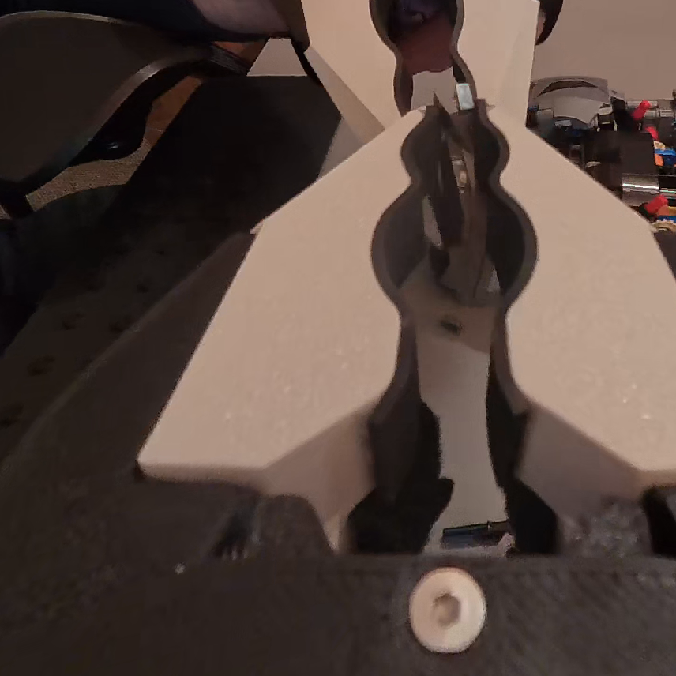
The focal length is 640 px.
Is the point at (x=421, y=85) nearer to the camera than the point at (x=99, y=117), or the other way round?
The point at (x=99, y=117).
For the log: distance between the point at (x=241, y=504) and the point at (x=462, y=174)?
0.094 m.
How far does the camera sit from the point at (x=462, y=174)?
0.139 m.
Give the depth of the point at (x=110, y=259) relative to the camera.
0.327 m.
What's the camera's distance to the point at (x=9, y=242)?
0.471 m.
does the point at (x=432, y=137) exceed 0.052 m in distance from the camera
Answer yes or no.
Yes.
Judging from the image, how far is the point at (x=99, y=117) from the point at (x=421, y=85)?
0.213 m.
